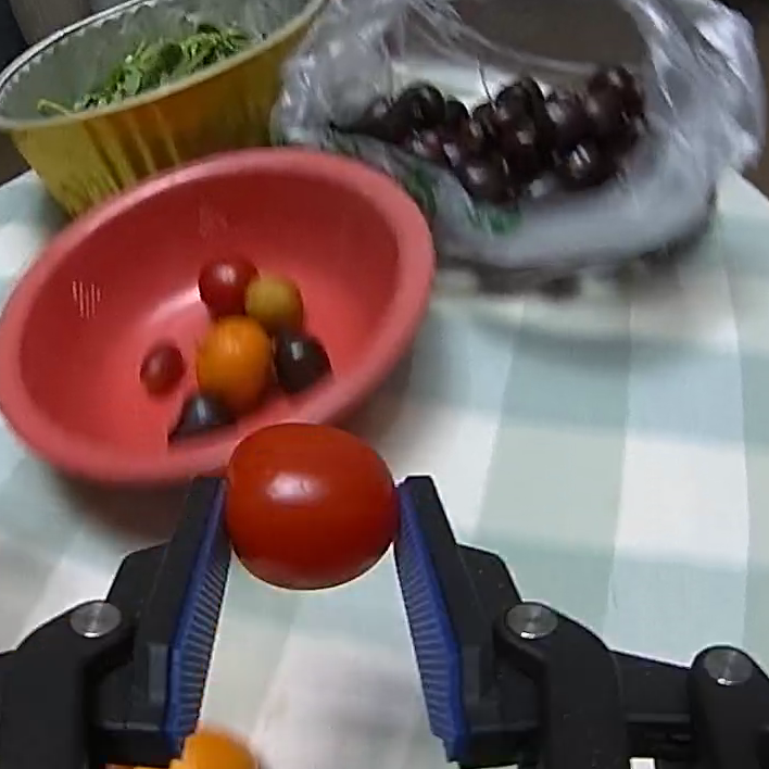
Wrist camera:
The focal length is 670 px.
<question>With the gripper opened to 6 cm, will the tomato at 310,506 fit between the fingers? Return JSON.</question>
<answer>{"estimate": true}</answer>
<question>Tell me how far into the scene the tomato at 310,506 sits, measured from the camera. (in cm) Return JSON.</question>
<answer>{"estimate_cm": 10.6}</answer>
